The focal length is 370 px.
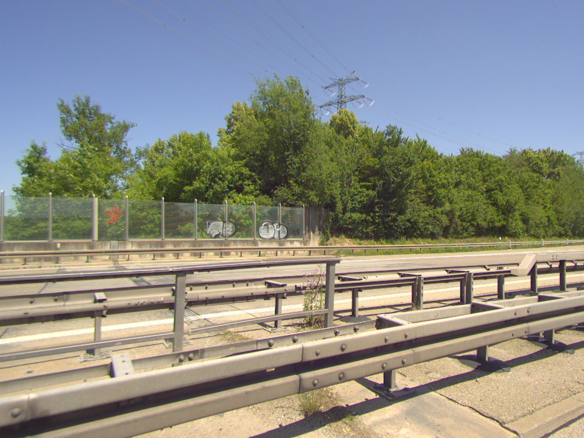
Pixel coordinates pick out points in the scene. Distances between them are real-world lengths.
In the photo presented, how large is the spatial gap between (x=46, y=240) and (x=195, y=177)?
10.2 meters

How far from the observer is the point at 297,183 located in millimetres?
29368

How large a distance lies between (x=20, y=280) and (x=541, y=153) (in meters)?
91.8

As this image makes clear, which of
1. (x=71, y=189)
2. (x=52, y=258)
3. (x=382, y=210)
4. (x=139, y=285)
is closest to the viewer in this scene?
(x=139, y=285)

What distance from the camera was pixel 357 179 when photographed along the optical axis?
122 feet

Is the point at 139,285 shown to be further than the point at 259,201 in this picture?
No

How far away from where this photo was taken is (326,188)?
30.8m

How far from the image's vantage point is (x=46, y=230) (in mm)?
20021

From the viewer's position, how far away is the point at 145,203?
87.7 feet

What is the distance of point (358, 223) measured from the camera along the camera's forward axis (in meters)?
34.6

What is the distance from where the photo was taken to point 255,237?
25.9 m

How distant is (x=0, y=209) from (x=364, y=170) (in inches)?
1099

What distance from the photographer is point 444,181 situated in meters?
40.9

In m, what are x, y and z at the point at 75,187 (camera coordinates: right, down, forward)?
(-13.87, -1.96, 24.28)

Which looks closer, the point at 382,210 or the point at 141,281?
the point at 141,281

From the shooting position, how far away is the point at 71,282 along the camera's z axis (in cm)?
1111

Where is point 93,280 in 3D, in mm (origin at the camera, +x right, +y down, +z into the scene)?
(-6115, 1823, 11632)

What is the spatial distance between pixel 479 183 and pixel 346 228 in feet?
82.8

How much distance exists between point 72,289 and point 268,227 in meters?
17.3

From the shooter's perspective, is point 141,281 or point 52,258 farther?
point 52,258

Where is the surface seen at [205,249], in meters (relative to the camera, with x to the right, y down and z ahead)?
(-5.26, 1.79, 22.83)

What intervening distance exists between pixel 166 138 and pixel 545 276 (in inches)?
1763

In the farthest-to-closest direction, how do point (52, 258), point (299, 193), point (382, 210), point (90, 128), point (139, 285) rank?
point (90, 128), point (382, 210), point (299, 193), point (52, 258), point (139, 285)
